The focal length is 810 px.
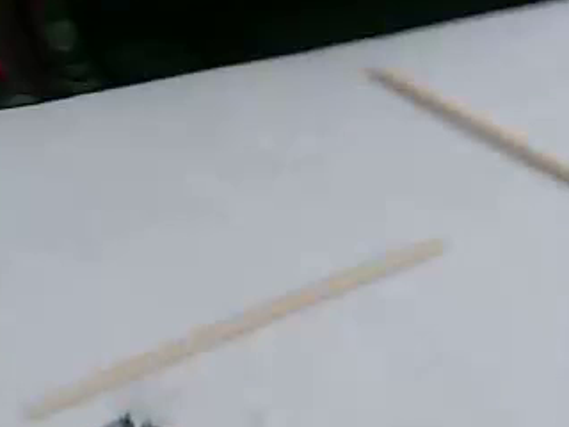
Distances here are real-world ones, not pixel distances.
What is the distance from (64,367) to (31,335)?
20 millimetres

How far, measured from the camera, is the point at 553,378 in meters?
0.30

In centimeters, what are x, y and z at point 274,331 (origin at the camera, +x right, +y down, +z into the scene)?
(-0.3, 4.5, 31.1)

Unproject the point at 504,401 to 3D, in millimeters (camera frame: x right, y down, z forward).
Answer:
(79, 68, 302)

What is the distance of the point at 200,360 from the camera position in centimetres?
30.7

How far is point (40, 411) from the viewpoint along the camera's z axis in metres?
0.30

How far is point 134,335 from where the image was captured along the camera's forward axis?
0.31m

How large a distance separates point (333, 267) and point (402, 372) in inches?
1.87

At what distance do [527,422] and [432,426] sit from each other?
0.03m

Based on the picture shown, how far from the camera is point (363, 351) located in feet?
1.01

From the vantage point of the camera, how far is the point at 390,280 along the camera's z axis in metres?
0.32

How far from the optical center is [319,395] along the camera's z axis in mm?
303

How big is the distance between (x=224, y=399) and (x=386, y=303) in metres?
0.07

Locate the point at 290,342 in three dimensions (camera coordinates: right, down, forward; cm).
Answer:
(0.3, 4.9, 31.0)

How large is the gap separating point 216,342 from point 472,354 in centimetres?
9.5

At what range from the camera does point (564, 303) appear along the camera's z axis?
314mm

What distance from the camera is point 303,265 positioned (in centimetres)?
32.0

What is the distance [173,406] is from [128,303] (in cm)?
4.5
